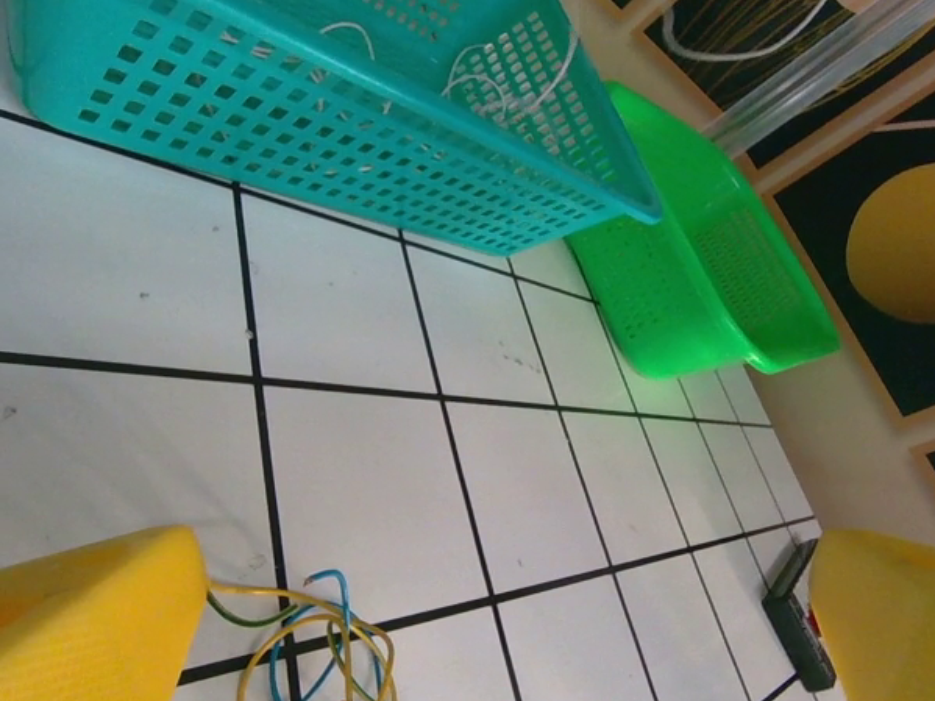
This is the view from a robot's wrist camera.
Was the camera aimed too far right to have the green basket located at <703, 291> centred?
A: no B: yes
A
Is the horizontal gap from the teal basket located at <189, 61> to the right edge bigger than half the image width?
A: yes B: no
A
